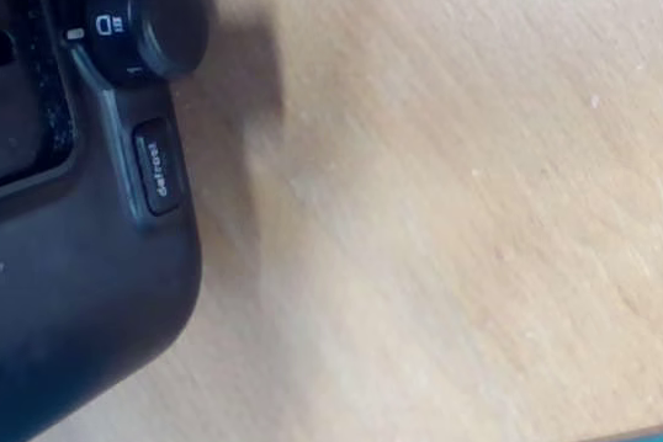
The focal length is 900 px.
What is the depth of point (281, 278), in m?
0.346
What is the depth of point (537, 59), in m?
0.270
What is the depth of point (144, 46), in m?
0.262
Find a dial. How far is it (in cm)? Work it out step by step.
Pixel: (144, 20)
Opposite edges: (83, 27), (206, 17)
Apparent size = √((206 - 83)² + (27 - 17)²) = 123 px
Actual size ≈ 3.8 cm
Depth = focal length · actual size / apparent size = 900 · 3.8 / 123 = 27.8 cm
